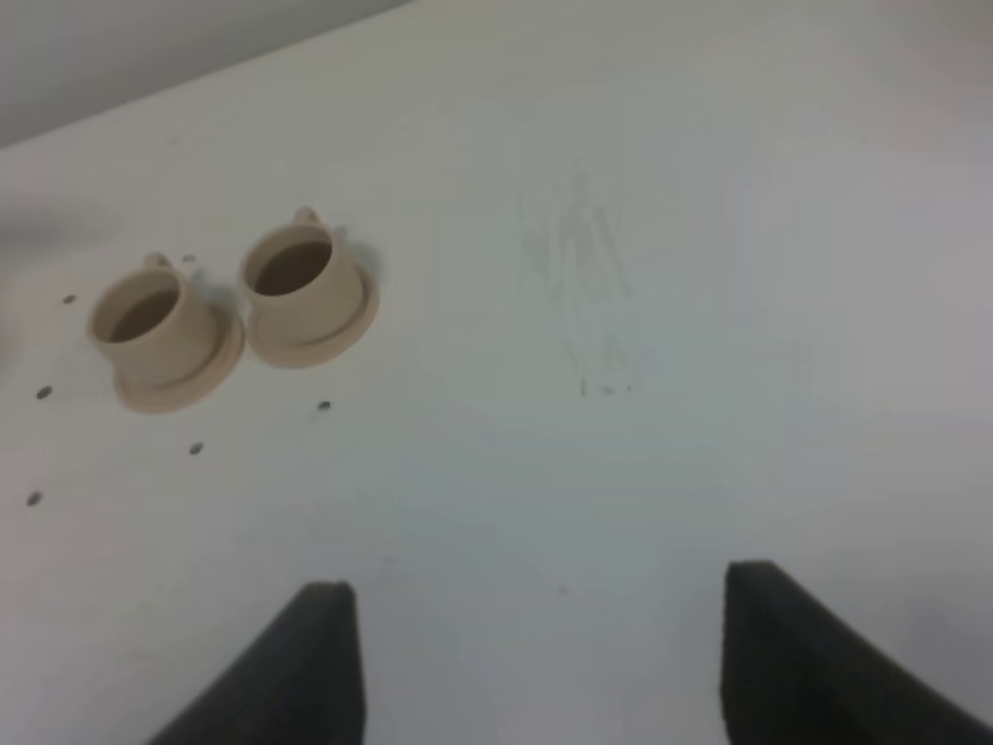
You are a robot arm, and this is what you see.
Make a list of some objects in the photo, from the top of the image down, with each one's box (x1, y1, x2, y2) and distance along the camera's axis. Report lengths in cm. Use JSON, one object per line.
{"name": "beige cup", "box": [239, 208, 379, 366], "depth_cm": 51.7}
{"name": "beige cup", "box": [87, 255, 244, 411], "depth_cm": 51.2}
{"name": "beige saucer", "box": [248, 265, 380, 368], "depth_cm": 55.6}
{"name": "beige saucer", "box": [115, 304, 245, 413], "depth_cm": 55.1}

